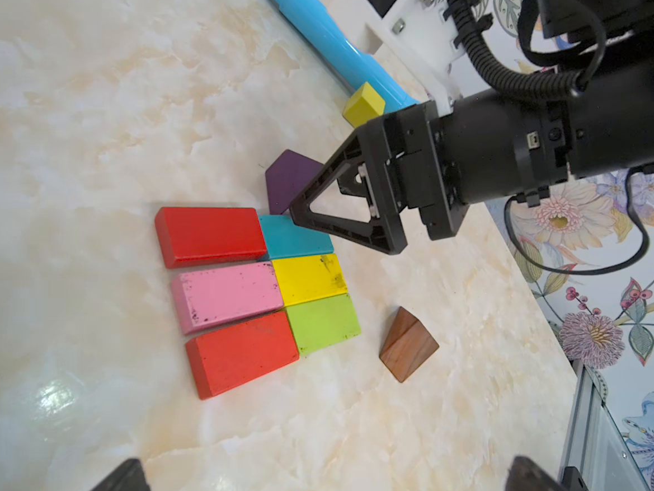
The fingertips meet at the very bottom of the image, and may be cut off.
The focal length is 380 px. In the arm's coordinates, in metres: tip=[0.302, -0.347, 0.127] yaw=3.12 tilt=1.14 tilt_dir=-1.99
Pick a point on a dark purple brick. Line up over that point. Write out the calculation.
Dark purple brick: at (287, 167)
Spot straight below the gripper: (165, 490)
Gap right in the image ≈ 0.033 m
Gap up in the image ≈ 0.181 m
Image right, in the arm's axes = (cos(yaw), sin(yaw)) = (cos(3.12), sin(3.12)) = (-1.000, 0.022)
Image up, in the arm's axes = (-sin(yaw), cos(yaw)) = (-0.022, -1.000)
Move = gap right × image right + gap up × image up = 0.033 × (-1.000, 0.022) + 0.181 × (-0.022, -1.000) = (-0.037, -0.180) m
Target = tip + move = (0.302, -0.347) + (-0.037, -0.180) = (0.265, -0.527) m
Length of the move = √((-0.037)² + (-0.180)²) = 0.184 m
Lined up before the move (within 0.02 m)? 0.184 ≥ 0.02, so no
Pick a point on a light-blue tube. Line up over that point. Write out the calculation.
Light-blue tube: at (302, 8)
Spot straight below the gripper: (165, 490)
Gap right in the image ≈ 0.040 m
Gap up in the image ≈ 0.382 m
Image right, in the arm's axes = (cos(yaw), sin(yaw)) = (cos(3.12), sin(3.12)) = (-1.000, 0.022)
Image up, in the arm's axes = (-sin(yaw), cos(yaw)) = (-0.022, -1.000)
Move = gap right × image right + gap up × image up = 0.040 × (-1.000, 0.022) + 0.382 × (-0.022, -1.000) = (-0.048, -0.381) m
Target = tip + move = (0.302, -0.347) + (-0.048, -0.381) = (0.254, -0.728) m
Length of the move = √((-0.048)² + (-0.381)²) = 0.384 m
Lined up before the move (within 0.02 m)? 0.384 ≥ 0.02, so no
